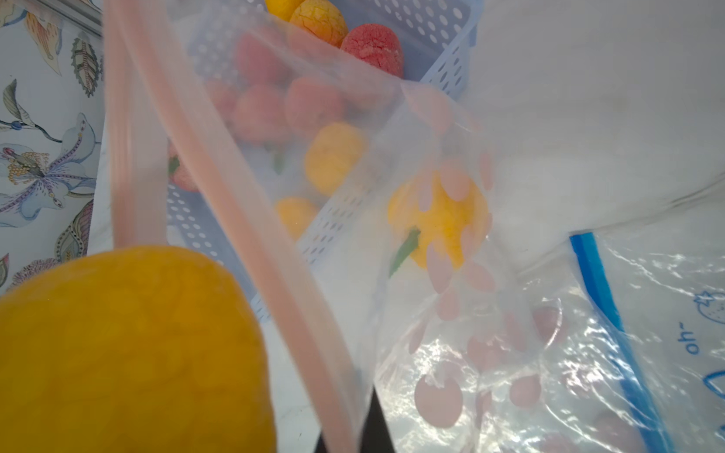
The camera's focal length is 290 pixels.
Input: what is distance of the spot at <66, 145> to the camera
Measure in millimetres.
Output: 506 millimetres
Input: i need the depth for the spot at <348, 366>
Measure in millimetres.
Output: 79 millimetres
Input: How far do you reckon the spot at <548, 163> is from the spot at <685, 206> (millimetres)?
Output: 87 millimetres
Input: How far does the spot at <646, 223> lie from the point of view of this shot (millimetres)?
Output: 218 millimetres
Input: What is the distance between the camera and the spot at <406, 445> (millimetres)?
Output: 253 millimetres
Input: the depth at the spot at <685, 206> (millimetres)?
Output: 211 millimetres
Input: Say the depth of the spot at <548, 163>. Measure in millimetres.
Output: 243 millimetres
Input: What depth would a depth sensor at the camera report for the spot at <534, 24> (millimetres)?
Output: 257 millimetres
